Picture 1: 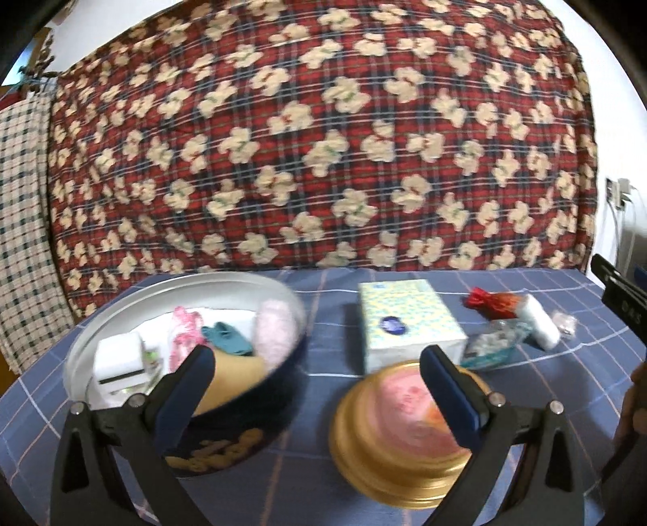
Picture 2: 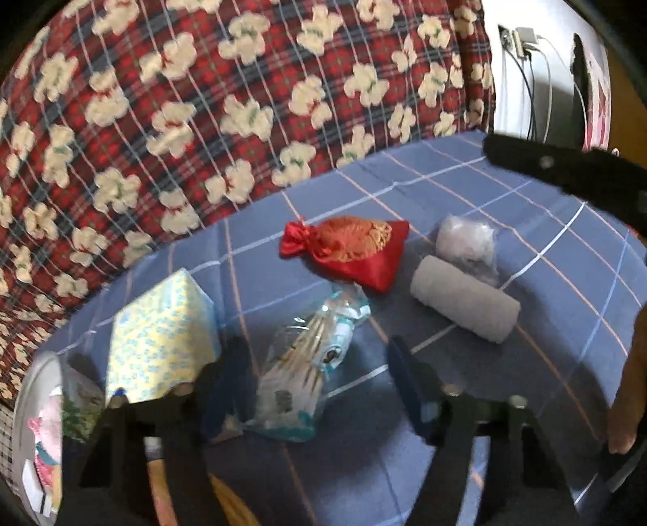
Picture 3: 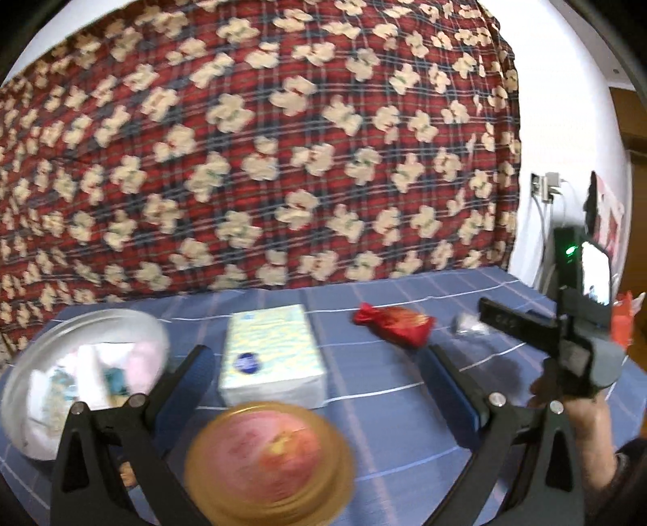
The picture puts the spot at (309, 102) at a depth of 35.3 cm.
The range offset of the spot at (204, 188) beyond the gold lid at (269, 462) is 25.1 cm.
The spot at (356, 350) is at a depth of 31.2 cm.
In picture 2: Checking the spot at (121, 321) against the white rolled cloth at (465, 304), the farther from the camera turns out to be the spot at (121, 321).
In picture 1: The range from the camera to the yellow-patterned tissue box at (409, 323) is 21.6 cm.
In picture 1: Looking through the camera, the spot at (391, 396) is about 14.3 cm away.
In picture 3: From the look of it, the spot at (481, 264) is 58.5 cm from the camera.
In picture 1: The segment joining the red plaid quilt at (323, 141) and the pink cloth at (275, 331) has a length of 33.7 cm.
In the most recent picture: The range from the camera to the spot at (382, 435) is 18.9 cm.
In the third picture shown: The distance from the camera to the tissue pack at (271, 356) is 22.3 cm.
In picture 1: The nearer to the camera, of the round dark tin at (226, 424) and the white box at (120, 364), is the round dark tin.
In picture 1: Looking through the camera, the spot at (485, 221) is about 42.9 cm away.
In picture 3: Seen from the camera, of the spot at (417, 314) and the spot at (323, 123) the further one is the spot at (323, 123).
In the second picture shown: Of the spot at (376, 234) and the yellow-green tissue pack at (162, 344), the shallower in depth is the yellow-green tissue pack at (162, 344).
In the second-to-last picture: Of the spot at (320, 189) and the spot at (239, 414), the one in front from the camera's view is the spot at (239, 414).
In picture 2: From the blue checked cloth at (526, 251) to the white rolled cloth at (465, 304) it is 12.2 cm.
